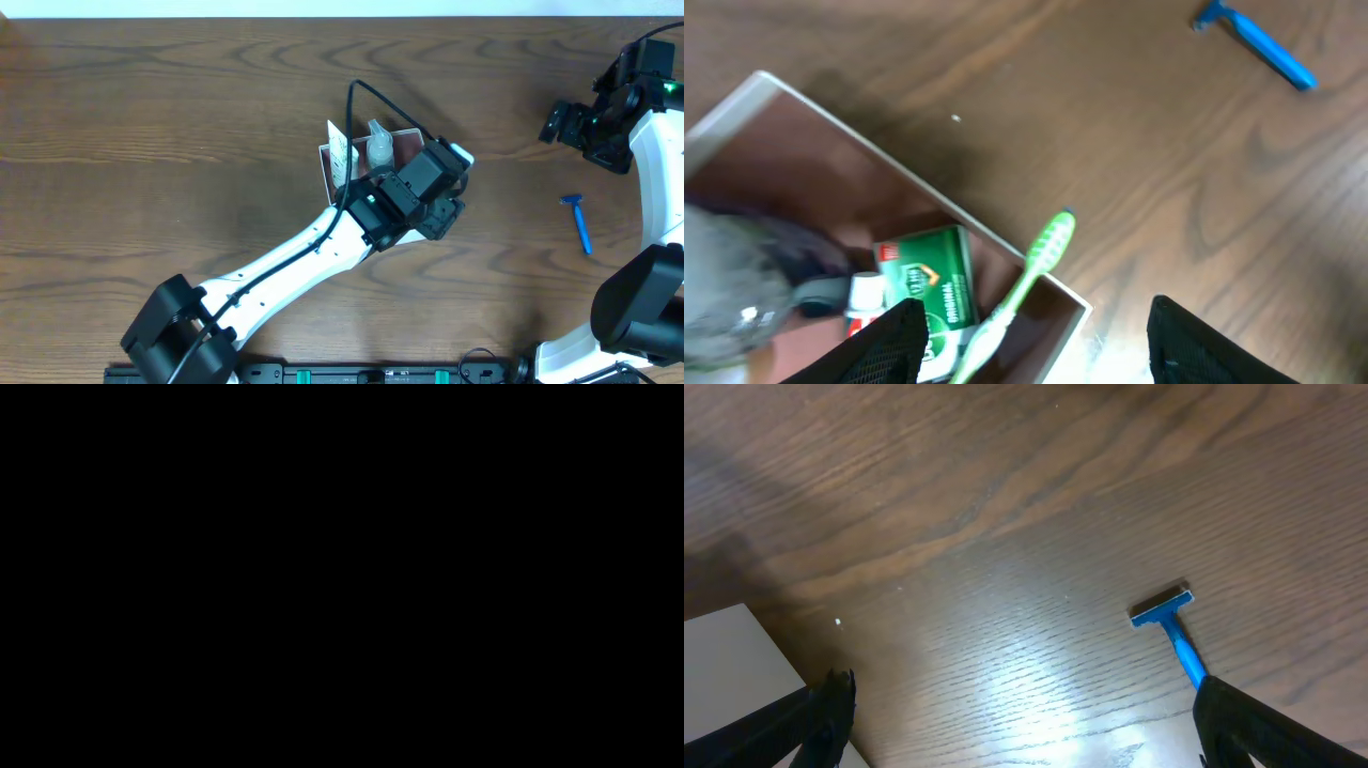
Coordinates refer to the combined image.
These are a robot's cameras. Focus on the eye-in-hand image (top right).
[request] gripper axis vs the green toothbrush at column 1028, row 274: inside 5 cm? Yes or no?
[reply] yes
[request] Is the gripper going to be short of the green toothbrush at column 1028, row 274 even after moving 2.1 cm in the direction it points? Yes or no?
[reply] yes
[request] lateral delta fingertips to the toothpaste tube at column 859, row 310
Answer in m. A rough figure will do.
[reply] 0.10 m left
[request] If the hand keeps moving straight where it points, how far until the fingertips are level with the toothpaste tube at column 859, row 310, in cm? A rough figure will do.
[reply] about 8 cm
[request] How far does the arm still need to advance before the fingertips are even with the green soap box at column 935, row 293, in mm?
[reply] about 87 mm
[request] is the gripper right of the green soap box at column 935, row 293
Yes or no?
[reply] yes
